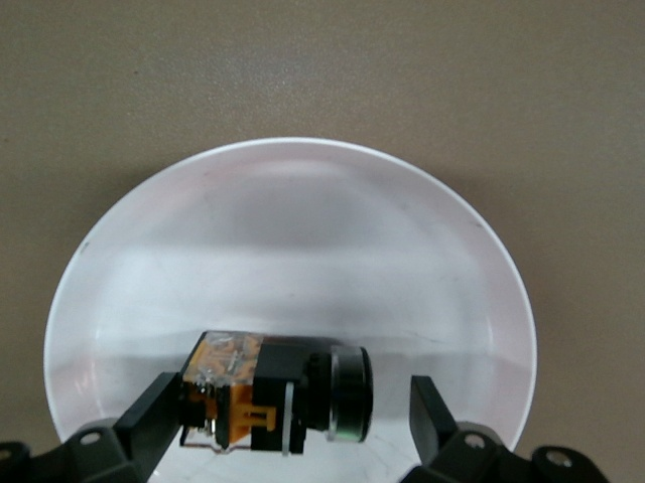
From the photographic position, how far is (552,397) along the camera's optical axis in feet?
0.577

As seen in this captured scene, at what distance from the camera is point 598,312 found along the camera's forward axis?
0.168m

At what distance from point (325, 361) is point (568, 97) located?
0.138 metres

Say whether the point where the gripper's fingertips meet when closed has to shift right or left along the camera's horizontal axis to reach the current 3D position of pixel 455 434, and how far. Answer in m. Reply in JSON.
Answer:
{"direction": "right", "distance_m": 0.048}

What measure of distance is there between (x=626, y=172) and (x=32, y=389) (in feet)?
0.857

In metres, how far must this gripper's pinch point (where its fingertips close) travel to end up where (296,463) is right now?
0.041

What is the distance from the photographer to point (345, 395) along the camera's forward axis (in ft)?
0.451

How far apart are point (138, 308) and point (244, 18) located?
116mm

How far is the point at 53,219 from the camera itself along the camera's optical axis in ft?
0.489

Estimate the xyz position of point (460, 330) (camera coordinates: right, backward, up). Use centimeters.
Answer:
(5.6, -16.2, -3.6)

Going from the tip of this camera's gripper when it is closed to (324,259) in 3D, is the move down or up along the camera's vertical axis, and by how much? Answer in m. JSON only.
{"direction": "up", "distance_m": 0.053}

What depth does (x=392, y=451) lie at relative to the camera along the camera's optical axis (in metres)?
0.175

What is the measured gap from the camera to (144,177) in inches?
5.81

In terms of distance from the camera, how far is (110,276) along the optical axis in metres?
0.144

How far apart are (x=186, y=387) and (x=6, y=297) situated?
90 millimetres

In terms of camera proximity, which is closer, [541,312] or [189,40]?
[189,40]

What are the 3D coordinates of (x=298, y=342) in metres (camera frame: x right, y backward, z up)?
(-0.011, -0.162, -0.041)

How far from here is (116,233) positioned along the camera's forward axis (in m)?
0.135

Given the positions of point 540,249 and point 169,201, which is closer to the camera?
point 169,201

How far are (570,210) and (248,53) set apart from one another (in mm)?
141

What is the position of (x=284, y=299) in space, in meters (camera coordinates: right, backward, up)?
(-0.016, -0.157, -0.023)

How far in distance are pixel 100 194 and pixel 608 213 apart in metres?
0.203

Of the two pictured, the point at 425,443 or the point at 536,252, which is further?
the point at 536,252

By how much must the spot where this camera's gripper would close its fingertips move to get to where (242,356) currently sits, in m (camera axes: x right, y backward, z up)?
(-0.019, 0.022, 0.018)

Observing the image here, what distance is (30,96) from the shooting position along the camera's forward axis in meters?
0.139
